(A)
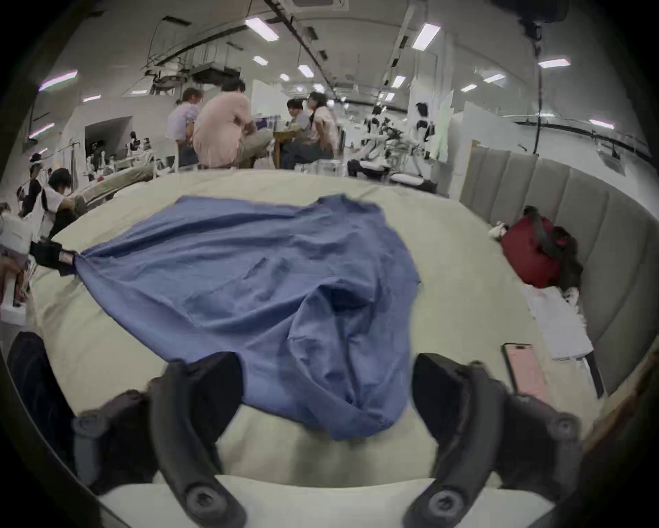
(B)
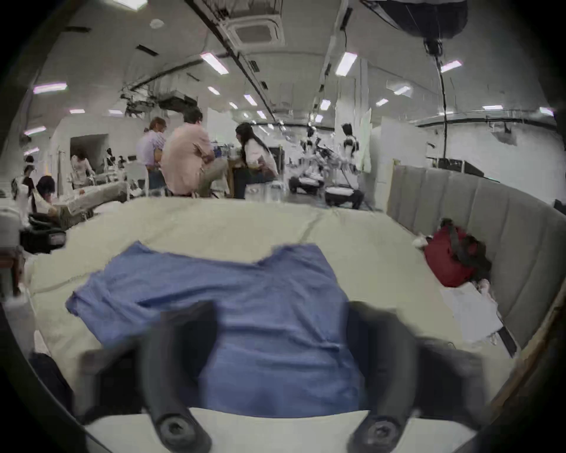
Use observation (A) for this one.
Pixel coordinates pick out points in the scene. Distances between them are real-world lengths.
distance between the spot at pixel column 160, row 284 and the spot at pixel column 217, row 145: 56.7 inches
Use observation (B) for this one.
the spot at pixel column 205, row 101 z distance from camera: 216.9 inches
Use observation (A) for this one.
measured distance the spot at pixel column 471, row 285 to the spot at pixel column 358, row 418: 11.9 inches
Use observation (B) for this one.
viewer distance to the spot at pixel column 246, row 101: 241.3 inches
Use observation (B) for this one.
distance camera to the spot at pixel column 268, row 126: 281.1 inches
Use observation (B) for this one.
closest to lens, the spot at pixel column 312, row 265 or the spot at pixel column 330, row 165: the spot at pixel column 312, row 265
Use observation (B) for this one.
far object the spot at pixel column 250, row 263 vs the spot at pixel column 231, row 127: the spot at pixel column 231, row 127
